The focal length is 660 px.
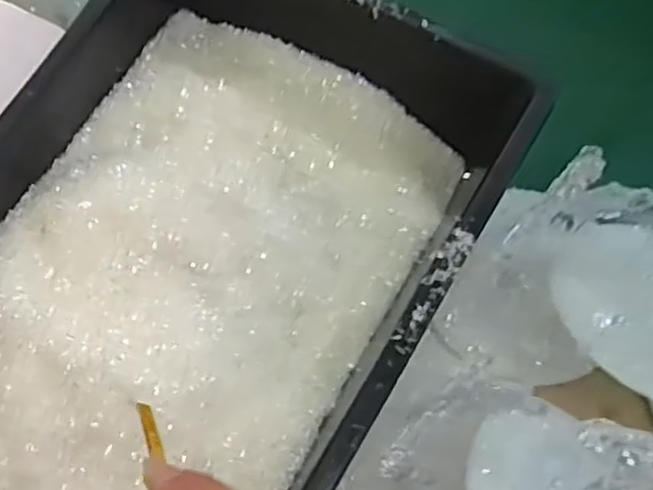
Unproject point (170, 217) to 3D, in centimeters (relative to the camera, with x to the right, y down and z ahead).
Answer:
(-10.4, -1.9, 43.1)

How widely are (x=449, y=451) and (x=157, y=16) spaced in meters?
0.355

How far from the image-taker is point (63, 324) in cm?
38.0

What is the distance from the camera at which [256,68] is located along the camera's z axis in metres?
0.486

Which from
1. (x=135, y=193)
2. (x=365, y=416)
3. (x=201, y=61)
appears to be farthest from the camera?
(x=201, y=61)

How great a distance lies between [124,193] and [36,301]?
0.093m

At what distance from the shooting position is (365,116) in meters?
0.485

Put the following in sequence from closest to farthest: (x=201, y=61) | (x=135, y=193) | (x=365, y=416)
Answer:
(x=365, y=416) < (x=135, y=193) < (x=201, y=61)

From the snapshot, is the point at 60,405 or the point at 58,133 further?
the point at 58,133

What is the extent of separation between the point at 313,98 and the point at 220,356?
193 mm

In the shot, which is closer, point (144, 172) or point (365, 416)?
point (365, 416)

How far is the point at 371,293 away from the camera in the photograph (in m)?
0.436

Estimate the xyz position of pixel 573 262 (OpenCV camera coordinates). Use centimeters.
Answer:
(14.1, 1.3, 44.6)

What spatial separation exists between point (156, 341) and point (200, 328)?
0.100 feet

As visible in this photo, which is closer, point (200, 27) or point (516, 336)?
point (516, 336)

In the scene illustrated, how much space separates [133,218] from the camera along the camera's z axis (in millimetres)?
422

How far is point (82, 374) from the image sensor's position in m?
0.373

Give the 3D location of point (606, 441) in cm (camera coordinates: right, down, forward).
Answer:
(12.6, 9.4, 34.3)

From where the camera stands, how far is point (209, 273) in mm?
432

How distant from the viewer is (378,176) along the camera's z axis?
1.545 ft

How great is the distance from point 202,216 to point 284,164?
0.069 m

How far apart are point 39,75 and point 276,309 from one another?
208 mm

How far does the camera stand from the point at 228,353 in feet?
1.352
